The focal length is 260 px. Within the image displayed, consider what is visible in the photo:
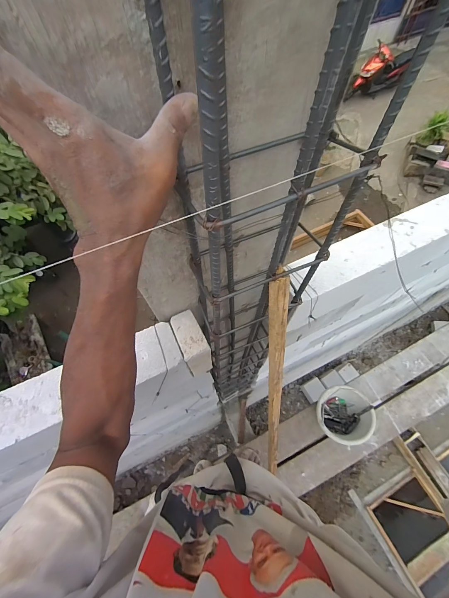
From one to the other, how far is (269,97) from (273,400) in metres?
0.552

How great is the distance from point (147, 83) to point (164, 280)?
0.278 meters

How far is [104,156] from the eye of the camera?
178mm

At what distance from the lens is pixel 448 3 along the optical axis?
165 millimetres

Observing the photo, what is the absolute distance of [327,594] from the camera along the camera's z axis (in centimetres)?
19.9

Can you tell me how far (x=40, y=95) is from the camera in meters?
0.156

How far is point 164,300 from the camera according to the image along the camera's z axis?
1.651ft

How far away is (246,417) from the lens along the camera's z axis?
158.6 cm

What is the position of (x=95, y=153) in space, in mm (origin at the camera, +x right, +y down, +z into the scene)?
(-86, -97, 174)

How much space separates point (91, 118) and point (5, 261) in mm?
2529

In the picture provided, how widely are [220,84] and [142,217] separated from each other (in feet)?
0.416

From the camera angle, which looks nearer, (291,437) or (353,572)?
(353,572)

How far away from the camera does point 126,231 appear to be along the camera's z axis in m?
0.207

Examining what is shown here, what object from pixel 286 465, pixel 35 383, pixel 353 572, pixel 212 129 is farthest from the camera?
pixel 286 465

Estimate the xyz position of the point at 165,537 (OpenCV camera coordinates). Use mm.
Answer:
(-62, 252, 276)

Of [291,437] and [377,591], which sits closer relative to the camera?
[377,591]

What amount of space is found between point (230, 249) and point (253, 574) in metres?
0.383

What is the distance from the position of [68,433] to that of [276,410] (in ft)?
1.573

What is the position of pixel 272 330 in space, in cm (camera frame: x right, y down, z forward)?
(8.0, 5.3, 43.8)

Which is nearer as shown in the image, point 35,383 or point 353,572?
point 353,572

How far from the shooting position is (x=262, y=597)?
220mm

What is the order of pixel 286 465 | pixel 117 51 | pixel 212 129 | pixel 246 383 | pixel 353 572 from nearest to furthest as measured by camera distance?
pixel 212 129
pixel 117 51
pixel 353 572
pixel 286 465
pixel 246 383

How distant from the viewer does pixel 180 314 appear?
0.554 metres
